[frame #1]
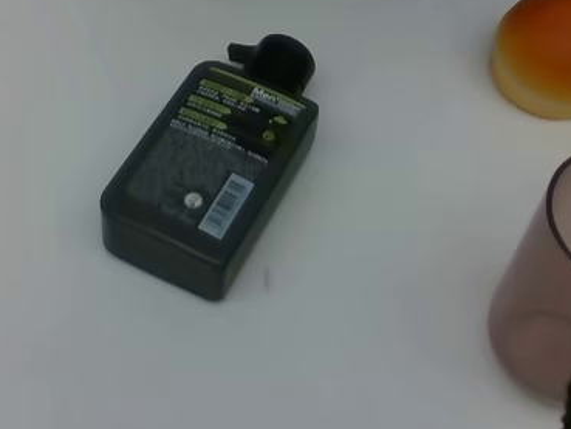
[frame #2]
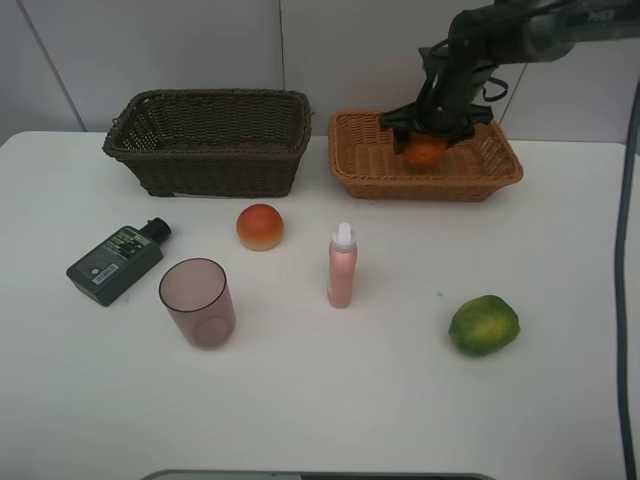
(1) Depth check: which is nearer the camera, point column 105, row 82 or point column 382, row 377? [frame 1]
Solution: Point column 382, row 377 sits closer.
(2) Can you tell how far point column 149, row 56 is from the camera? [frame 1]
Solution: Approximately 48.6 centimeters.
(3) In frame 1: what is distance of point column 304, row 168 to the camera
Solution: The camera is 45.7 centimeters from point column 304, row 168.
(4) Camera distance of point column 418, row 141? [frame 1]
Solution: 47.4 centimeters or so.
